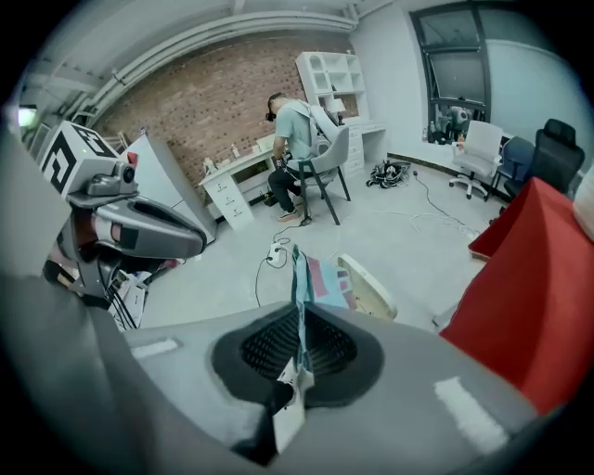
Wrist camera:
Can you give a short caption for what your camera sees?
A wide-angle view from a gripper shows a person seated at a white desk in a room with a brick wall.
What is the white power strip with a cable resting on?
The floor
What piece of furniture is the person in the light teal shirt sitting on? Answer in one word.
Chair
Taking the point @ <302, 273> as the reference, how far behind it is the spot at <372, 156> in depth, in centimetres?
213 cm
